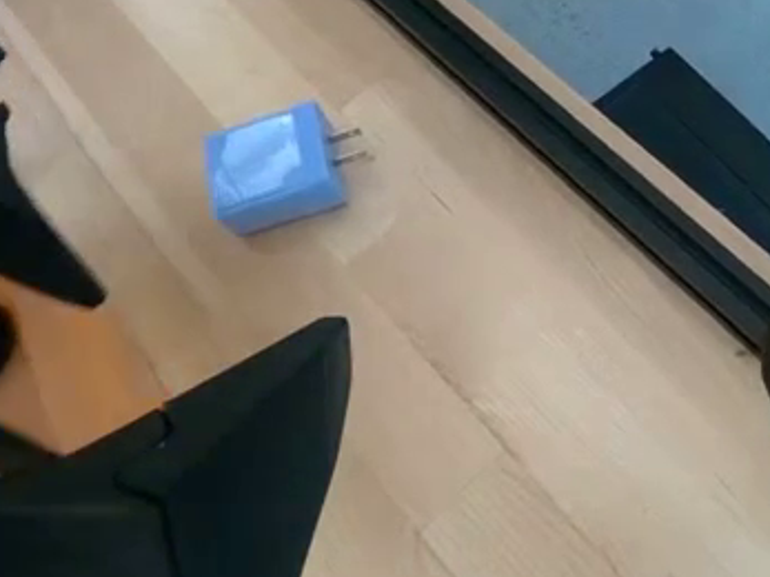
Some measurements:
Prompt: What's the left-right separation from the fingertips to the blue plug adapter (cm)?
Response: left 11

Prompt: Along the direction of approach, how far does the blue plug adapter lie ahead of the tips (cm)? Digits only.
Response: 21

